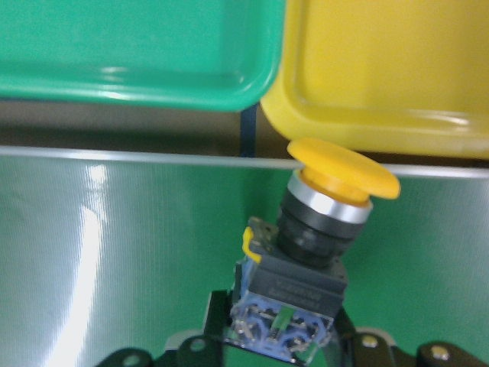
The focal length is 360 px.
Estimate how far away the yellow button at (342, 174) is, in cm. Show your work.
Real size ~ 4.0 cm
Opposite edges: (290, 154), (397, 196)
Size in the image = sqrt((397 - 290)**2 + (196 - 154)**2) = 115 px
Distance from the camera = focal length * real size / size in the image = 360 * 4.0 / 115 = 12.5 cm
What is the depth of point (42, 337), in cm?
18.0
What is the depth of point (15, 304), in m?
0.176
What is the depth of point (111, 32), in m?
0.213
